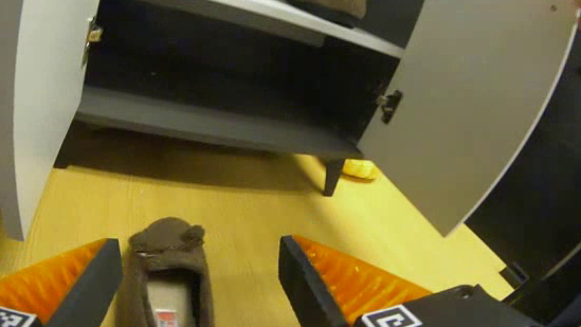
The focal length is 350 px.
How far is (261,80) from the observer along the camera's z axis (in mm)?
693

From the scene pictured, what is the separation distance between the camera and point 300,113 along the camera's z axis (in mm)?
615

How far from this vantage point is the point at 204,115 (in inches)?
18.53

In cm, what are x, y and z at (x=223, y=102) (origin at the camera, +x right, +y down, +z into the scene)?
(-10.8, -11.3, 53.5)

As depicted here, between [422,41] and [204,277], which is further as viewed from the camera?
[422,41]

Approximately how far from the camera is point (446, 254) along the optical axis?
0.625 m

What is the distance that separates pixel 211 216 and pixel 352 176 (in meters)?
0.365

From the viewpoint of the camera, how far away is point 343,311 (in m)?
0.106

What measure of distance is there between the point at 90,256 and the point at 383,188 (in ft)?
2.285

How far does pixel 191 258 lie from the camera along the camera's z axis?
1.133 ft

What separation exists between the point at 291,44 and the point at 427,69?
1.065 feet

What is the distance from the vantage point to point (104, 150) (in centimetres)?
48.9

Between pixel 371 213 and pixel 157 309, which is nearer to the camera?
pixel 157 309

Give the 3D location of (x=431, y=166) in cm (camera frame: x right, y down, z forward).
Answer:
(20.3, 1.6, 46.1)

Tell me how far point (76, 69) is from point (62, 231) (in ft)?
0.740

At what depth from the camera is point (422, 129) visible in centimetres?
47.8

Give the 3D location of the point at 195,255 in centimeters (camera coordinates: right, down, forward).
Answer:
(-9.7, 11.9, 35.4)

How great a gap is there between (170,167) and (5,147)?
15.03 inches

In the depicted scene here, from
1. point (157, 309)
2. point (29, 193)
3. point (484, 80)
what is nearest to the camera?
point (29, 193)

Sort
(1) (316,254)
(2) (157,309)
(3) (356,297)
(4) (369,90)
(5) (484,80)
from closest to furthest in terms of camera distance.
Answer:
(3) (356,297)
(1) (316,254)
(2) (157,309)
(5) (484,80)
(4) (369,90)

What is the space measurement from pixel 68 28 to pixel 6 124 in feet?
0.392

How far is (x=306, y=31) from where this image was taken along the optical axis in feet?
2.190
